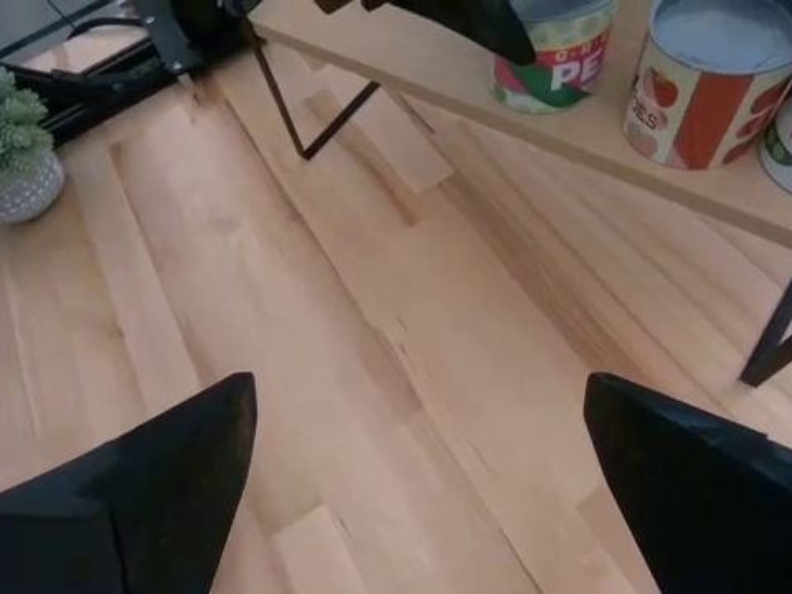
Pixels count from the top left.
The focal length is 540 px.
**To aim at the bare shelf plank at (x=391, y=47), where should the TCP go, across and up or down, in mm? Reply in plain English.**
3 mm to the left and 87 mm up should do it.

**Do you know how far the fingertips are from the tall can at (x=542, y=88), in mm? Reply in plain English.**
roughly 222 mm

**Along the gripper's forward direction, how far do the fingertips have left to the bare shelf plank at (x=391, y=47), in mm? Reply in plain English.**
About 280 mm, forward only.

